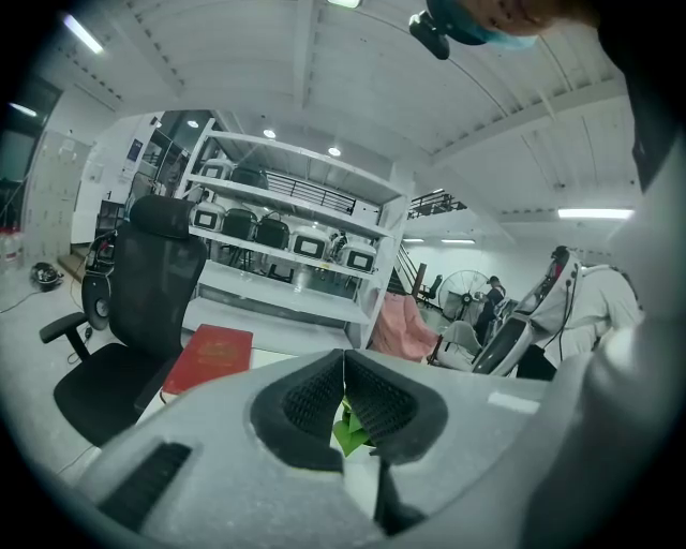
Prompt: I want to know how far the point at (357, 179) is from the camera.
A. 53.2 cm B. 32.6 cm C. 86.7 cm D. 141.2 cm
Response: D

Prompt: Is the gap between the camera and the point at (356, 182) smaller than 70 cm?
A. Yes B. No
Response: B

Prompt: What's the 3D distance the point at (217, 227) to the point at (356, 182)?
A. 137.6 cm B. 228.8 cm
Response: A

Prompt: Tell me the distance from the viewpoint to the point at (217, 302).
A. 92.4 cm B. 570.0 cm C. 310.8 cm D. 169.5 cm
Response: D

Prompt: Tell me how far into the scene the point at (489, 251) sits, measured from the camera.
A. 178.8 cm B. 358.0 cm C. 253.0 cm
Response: B

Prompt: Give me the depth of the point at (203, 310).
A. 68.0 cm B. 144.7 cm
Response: B

